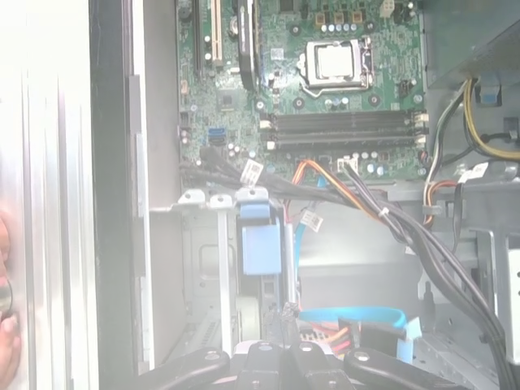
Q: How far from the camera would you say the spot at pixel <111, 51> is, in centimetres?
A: 16.6 cm.
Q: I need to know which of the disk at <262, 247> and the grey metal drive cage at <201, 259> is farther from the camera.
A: The grey metal drive cage.
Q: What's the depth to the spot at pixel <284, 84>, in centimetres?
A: 32.3 cm.
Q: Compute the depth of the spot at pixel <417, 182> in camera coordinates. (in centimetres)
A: 32.5 cm.
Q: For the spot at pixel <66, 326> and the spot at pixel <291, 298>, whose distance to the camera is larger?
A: The spot at pixel <66, 326>.
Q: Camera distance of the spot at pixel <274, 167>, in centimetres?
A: 31.8 cm.
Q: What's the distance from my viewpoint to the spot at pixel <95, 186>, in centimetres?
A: 16.4 cm.
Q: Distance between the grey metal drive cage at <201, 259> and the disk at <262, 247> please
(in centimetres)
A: 17.1 cm.
